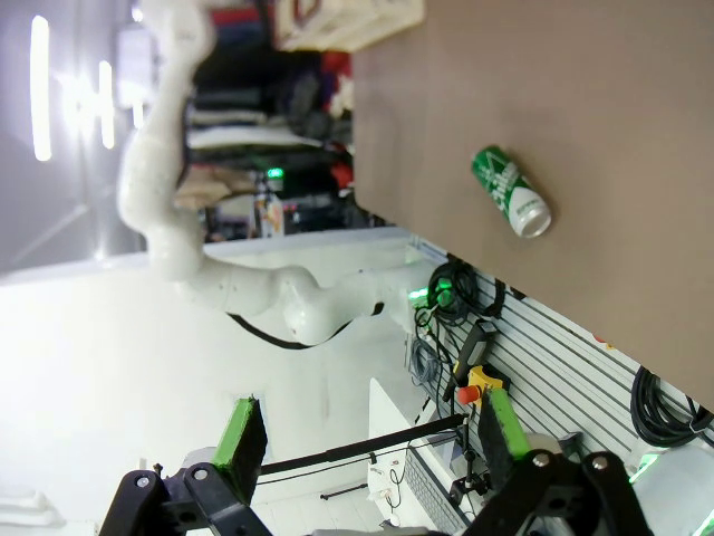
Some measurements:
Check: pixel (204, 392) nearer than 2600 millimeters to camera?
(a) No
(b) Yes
(b) Yes
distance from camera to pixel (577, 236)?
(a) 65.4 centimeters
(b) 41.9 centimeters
(b) 41.9 centimeters
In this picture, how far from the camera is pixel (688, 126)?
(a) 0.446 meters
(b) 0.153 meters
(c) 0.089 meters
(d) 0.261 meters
(d) 0.261 meters
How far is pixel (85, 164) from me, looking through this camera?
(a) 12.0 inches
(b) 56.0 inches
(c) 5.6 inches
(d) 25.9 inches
(b) 56.0 inches
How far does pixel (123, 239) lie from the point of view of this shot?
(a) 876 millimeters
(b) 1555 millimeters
(b) 1555 millimeters
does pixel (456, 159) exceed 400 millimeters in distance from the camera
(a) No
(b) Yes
(b) Yes
